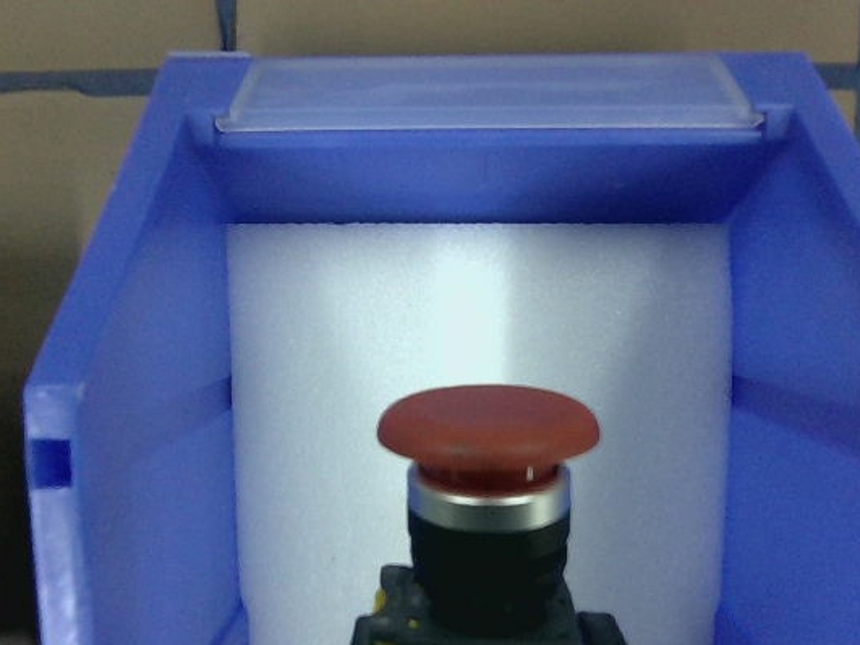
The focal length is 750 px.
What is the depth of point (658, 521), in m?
0.266
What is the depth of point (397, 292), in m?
0.259
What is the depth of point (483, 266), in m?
0.258
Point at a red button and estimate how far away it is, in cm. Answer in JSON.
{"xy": [498, 438], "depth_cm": 12.9}
